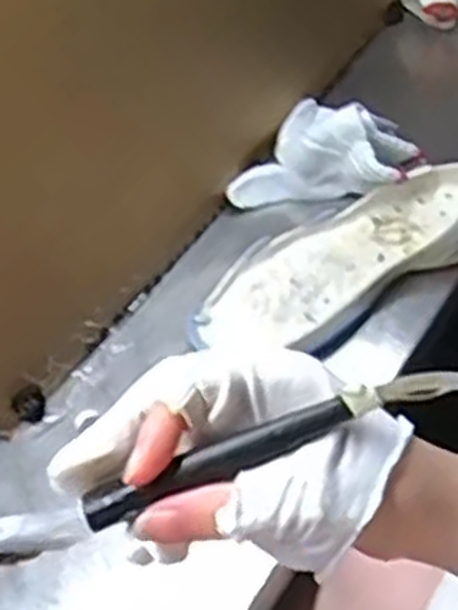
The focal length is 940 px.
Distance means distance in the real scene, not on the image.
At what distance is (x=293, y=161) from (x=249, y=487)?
52.4 cm

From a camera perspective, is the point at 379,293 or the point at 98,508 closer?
the point at 98,508

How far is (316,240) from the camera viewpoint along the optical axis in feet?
2.582

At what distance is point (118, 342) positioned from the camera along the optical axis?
0.763 m

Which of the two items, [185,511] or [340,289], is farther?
[340,289]

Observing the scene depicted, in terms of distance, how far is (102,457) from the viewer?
0.358 meters

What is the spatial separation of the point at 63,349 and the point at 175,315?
0.090 metres

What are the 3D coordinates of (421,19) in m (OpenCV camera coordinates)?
(0.209, -0.312, 0.994)

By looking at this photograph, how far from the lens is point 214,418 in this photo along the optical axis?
1.150ft

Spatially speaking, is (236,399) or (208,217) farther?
(208,217)

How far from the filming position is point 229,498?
338mm

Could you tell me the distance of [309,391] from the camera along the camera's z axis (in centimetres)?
35.1

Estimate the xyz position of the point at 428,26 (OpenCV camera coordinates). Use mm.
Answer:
(219, -307, 1003)

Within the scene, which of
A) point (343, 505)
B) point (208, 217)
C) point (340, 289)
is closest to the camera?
point (343, 505)

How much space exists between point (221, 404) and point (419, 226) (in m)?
0.487

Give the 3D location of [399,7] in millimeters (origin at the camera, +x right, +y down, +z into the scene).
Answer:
(187, -327, 1002)

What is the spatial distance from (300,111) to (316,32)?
98mm

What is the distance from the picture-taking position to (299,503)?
336 mm

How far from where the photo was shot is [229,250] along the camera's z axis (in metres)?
0.817

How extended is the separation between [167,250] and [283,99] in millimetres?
213

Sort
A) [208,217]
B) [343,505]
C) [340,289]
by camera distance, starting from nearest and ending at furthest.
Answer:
[343,505] → [340,289] → [208,217]

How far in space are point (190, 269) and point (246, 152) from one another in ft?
0.454

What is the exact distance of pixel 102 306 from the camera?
75.1 cm
